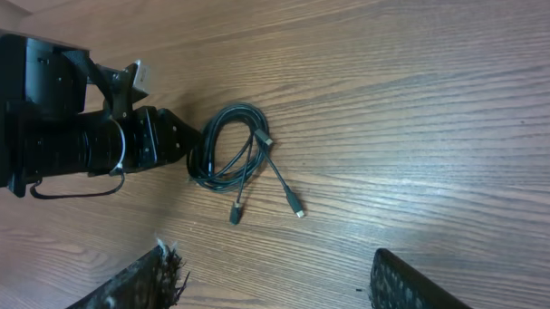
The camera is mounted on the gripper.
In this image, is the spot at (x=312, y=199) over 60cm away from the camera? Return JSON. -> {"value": false}
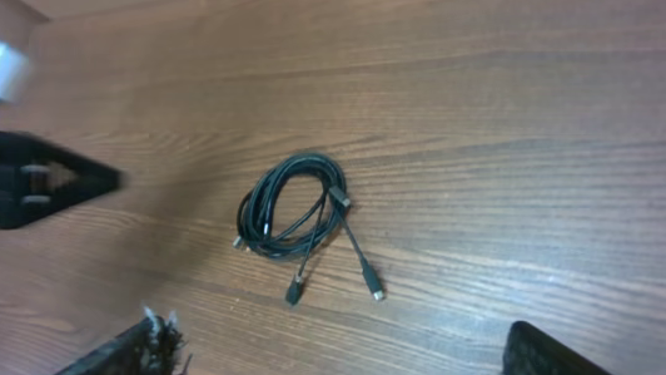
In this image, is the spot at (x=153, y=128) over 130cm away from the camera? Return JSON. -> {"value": false}
